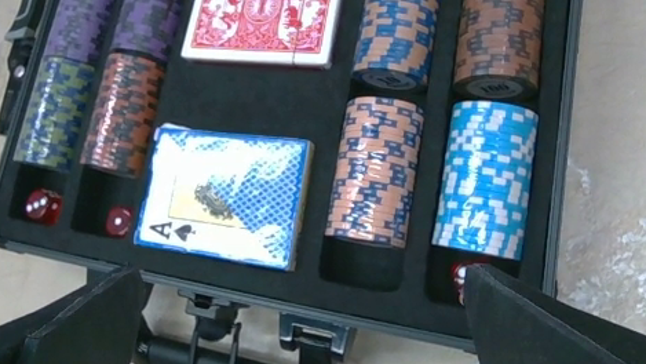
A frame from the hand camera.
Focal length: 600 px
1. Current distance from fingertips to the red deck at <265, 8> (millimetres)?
218
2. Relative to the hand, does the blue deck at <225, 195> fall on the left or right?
left
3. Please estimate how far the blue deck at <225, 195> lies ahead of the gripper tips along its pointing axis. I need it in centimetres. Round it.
12
